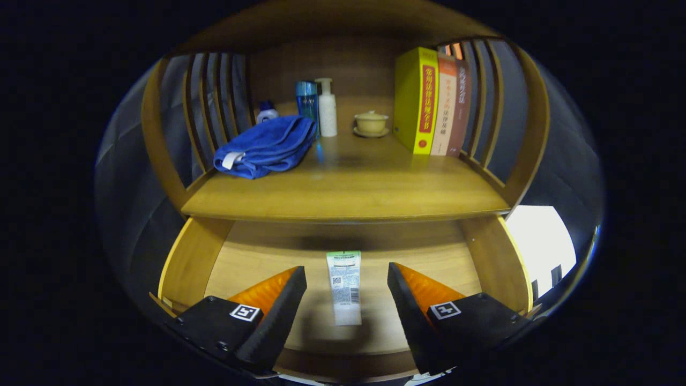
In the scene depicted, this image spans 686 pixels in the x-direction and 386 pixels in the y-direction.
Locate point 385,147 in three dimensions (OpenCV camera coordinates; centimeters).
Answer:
(9.1, -14.5, 40.1)

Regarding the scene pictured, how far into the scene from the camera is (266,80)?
1.324 ft

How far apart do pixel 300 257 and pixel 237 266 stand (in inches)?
5.10

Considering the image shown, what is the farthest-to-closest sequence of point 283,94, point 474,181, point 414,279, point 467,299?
point 283,94 > point 474,181 > point 414,279 > point 467,299

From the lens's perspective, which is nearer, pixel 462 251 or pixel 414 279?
pixel 414 279

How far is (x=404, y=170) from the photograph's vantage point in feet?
0.976

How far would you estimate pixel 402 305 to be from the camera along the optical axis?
93 mm

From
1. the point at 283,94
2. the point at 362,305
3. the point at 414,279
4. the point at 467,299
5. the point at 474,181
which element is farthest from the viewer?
the point at 283,94

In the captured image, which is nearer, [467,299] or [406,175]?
[467,299]

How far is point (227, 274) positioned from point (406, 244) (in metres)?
0.338

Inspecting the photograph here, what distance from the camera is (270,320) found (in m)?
0.064

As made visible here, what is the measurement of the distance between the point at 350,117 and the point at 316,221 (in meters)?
0.466

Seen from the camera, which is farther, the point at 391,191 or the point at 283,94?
the point at 283,94

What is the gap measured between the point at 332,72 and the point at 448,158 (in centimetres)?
45.6

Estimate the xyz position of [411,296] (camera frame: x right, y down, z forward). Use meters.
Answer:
(0.041, 0.070, 0.091)

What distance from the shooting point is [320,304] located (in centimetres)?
21.4

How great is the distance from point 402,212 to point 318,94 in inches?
18.51

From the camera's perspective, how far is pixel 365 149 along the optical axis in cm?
39.1

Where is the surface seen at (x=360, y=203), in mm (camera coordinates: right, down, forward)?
(16, 5, 224)

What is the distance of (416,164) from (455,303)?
302 millimetres

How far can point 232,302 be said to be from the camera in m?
0.067

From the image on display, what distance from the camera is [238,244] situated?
0.969 feet

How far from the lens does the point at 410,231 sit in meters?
0.318
